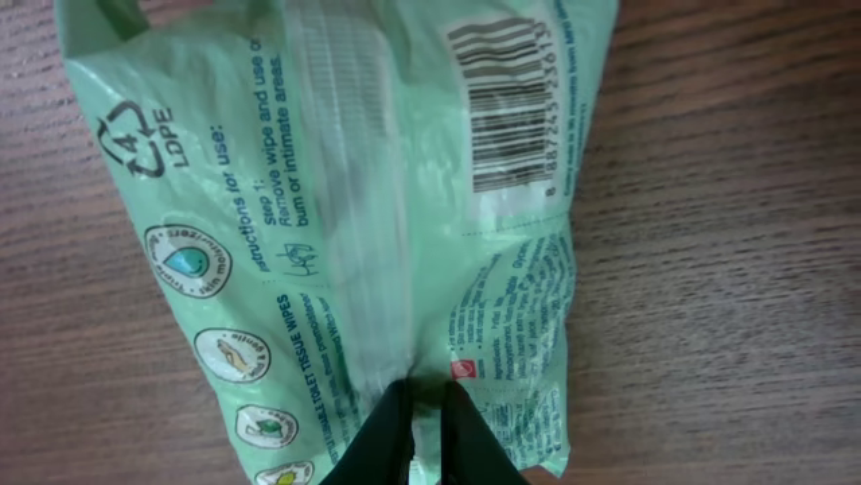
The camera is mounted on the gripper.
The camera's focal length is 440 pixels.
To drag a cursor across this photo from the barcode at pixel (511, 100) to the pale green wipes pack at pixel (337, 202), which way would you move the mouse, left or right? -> Left.
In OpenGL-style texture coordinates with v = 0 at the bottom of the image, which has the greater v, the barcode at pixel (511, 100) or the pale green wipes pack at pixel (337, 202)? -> The barcode.
